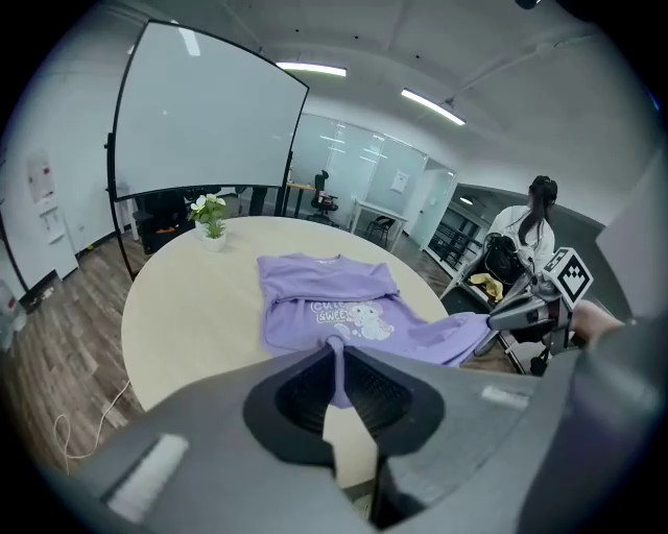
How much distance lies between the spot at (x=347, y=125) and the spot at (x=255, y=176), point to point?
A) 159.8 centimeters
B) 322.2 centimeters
B
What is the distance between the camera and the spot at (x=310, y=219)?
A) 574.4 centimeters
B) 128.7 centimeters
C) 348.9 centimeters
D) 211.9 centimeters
C
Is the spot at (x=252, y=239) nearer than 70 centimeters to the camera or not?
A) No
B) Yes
B
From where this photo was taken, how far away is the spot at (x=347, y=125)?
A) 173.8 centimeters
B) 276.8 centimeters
B
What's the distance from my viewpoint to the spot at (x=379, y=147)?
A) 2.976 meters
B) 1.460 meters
A
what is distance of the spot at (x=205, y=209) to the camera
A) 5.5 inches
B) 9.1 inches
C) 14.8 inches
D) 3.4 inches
C
